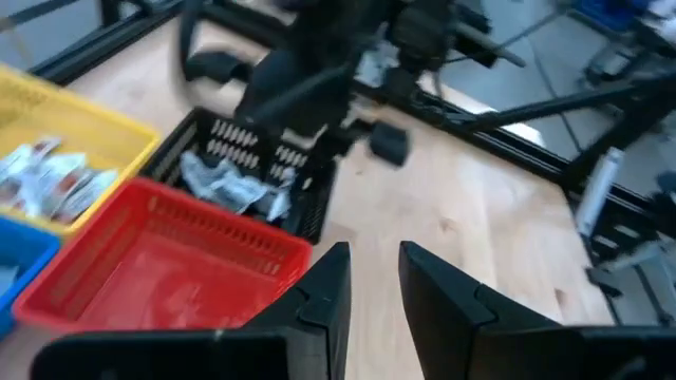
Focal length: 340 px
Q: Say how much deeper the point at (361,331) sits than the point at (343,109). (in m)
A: 0.077 meters.
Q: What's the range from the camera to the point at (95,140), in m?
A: 0.304 meters.
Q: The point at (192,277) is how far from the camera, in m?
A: 0.282 meters.
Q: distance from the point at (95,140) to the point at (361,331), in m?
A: 0.295 meters.
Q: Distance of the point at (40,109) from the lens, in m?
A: 0.291 meters.
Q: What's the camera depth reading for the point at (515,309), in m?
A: 0.062 meters.
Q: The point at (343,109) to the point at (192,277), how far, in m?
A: 0.185 meters.
